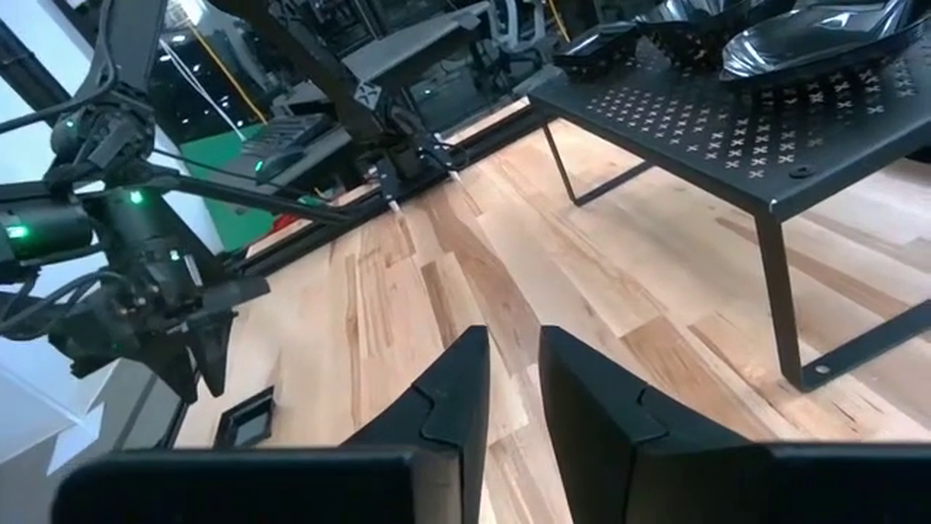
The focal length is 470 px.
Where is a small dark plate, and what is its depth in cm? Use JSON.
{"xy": [243, 428], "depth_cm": 46.0}
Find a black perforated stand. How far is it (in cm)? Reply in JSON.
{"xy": [774, 147], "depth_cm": 23.0}
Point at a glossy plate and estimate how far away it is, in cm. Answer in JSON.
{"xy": [822, 38], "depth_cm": 23.1}
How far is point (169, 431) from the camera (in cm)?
52.7
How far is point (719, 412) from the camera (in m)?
0.28
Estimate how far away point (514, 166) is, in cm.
68.6
